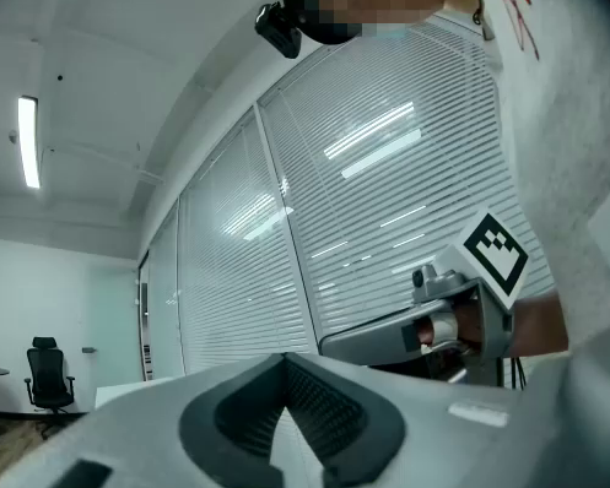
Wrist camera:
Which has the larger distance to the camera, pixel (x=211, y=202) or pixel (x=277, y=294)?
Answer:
pixel (x=211, y=202)
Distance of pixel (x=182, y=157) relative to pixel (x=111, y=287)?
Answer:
~249 cm
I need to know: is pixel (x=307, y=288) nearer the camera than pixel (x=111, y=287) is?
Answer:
yes
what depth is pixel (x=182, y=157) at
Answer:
~141 cm
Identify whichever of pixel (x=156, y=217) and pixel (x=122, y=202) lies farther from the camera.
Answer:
pixel (x=122, y=202)
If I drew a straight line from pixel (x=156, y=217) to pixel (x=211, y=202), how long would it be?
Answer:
~115 cm
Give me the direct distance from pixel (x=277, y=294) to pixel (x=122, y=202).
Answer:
~385 cm
